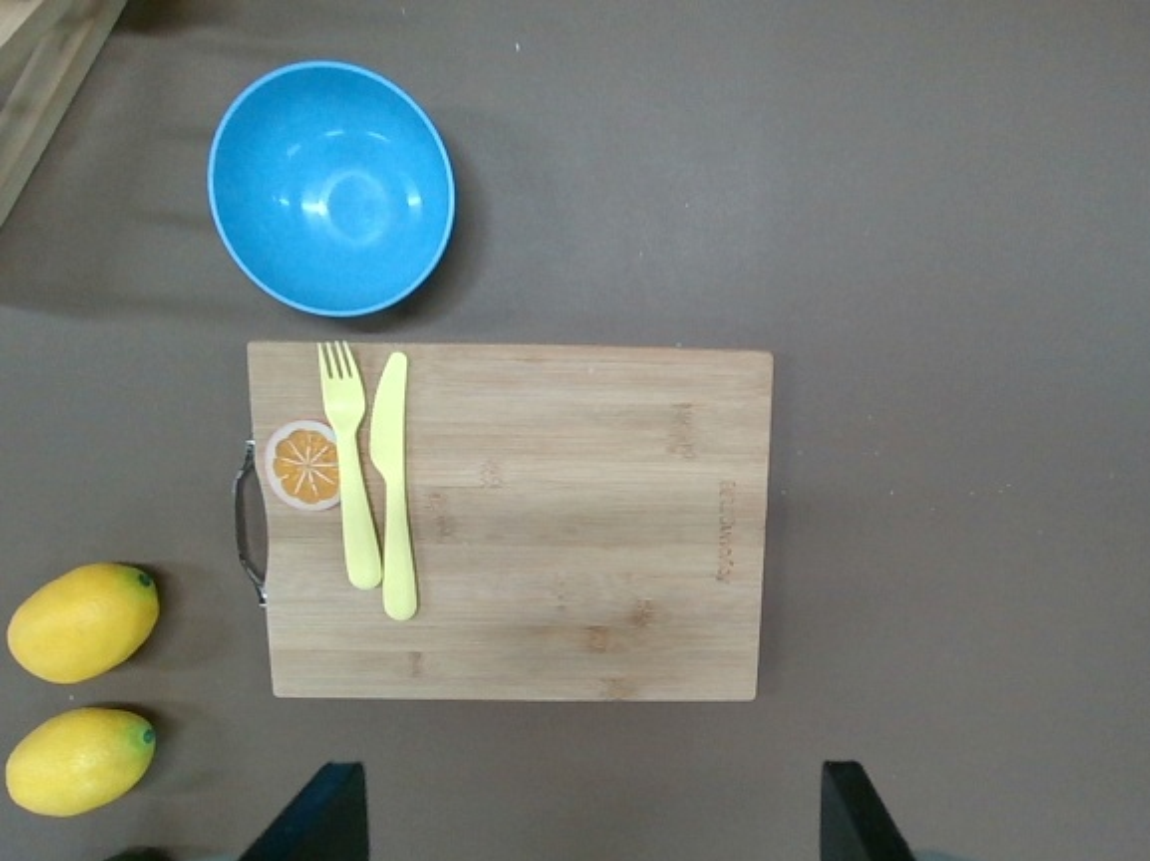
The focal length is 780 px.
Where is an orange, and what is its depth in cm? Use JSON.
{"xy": [303, 477], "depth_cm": 48.7}
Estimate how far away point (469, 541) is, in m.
0.50
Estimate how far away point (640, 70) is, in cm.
46.7
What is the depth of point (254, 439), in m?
0.49
